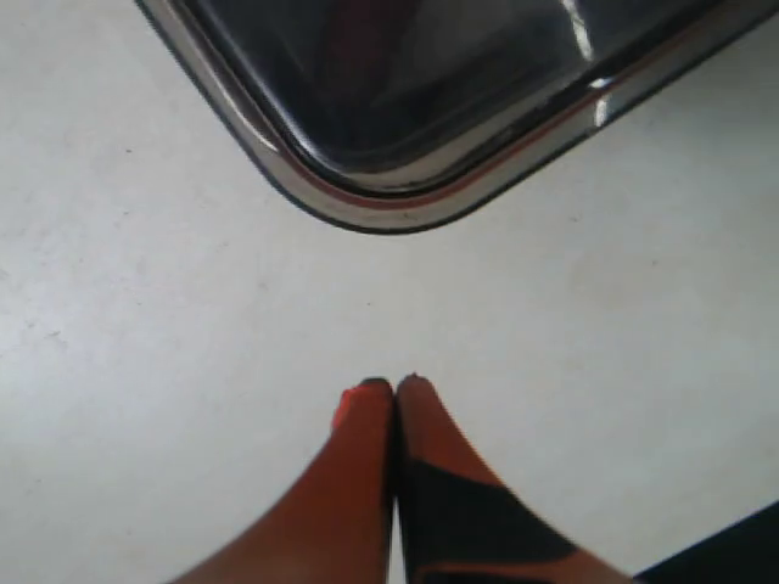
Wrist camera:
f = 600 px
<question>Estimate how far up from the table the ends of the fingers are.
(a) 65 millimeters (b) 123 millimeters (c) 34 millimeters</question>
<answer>b</answer>
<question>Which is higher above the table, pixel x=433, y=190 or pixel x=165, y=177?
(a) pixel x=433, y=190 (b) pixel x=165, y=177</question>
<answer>a</answer>
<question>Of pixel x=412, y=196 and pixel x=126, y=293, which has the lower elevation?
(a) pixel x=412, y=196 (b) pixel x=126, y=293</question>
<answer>b</answer>
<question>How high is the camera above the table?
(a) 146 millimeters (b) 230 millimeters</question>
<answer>b</answer>
